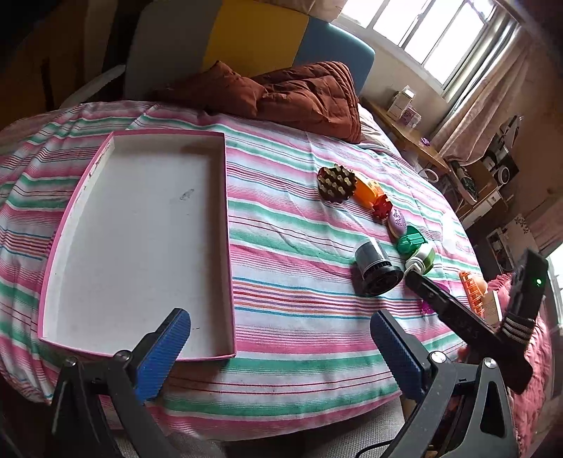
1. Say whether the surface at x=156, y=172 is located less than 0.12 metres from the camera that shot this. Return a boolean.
false
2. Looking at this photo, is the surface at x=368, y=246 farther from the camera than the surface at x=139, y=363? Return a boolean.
true
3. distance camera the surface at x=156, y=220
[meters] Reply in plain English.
Around 0.213 metres.
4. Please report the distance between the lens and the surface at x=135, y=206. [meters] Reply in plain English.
Roughly 0.211 metres.
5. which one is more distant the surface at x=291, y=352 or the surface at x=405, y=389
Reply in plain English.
The surface at x=291, y=352 is deeper.
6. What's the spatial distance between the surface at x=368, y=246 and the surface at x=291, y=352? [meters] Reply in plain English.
About 0.166 metres, straight-line.
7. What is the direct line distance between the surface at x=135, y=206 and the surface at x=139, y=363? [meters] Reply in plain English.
Estimated: 0.211 metres.
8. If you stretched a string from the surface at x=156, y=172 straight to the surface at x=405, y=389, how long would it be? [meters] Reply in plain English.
Roughly 0.327 metres in a straight line.
